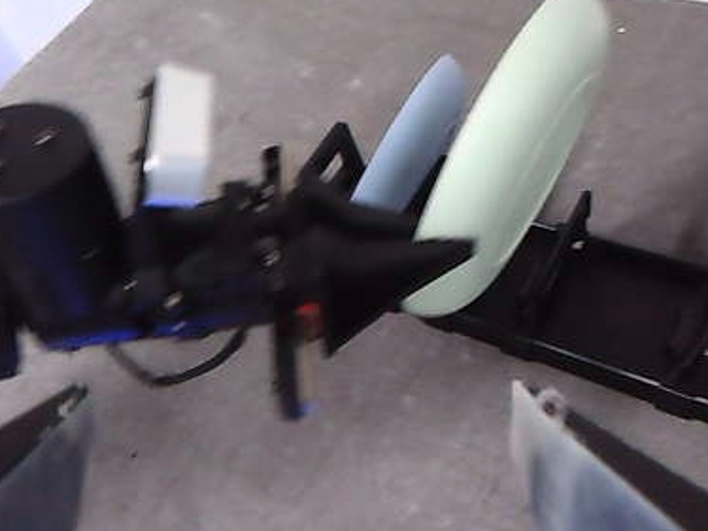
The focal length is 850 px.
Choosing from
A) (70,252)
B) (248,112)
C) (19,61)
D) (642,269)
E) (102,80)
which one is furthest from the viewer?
(19,61)

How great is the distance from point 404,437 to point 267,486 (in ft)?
0.350

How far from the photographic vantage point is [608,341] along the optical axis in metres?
0.628

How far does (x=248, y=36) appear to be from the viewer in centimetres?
95.9

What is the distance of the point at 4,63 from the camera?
161.8cm

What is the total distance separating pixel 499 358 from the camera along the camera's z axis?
2.120 feet

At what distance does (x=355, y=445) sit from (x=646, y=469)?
535mm

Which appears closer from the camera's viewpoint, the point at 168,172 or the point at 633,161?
the point at 168,172

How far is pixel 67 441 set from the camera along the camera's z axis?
11.2cm

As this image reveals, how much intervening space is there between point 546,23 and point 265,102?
500 millimetres

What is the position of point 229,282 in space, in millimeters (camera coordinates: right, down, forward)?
(-56, 8, 382)

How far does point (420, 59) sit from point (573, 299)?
0.335 meters

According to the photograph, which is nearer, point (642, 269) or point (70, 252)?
point (70, 252)

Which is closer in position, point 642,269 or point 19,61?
point 642,269

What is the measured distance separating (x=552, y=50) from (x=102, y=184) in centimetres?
22.3

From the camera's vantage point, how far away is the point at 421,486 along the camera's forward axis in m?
0.599

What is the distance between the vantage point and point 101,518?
63.8cm

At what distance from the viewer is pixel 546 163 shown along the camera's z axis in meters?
0.461

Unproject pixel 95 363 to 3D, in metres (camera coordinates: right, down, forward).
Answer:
(-0.223, 0.085, 0.727)

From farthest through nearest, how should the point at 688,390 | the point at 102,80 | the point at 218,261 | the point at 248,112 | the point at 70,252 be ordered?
the point at 102,80 > the point at 248,112 > the point at 688,390 > the point at 218,261 > the point at 70,252

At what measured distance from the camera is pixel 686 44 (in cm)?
79.4

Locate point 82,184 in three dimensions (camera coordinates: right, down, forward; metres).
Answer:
(-0.107, -0.032, 0.331)

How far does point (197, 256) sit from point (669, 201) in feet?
1.489
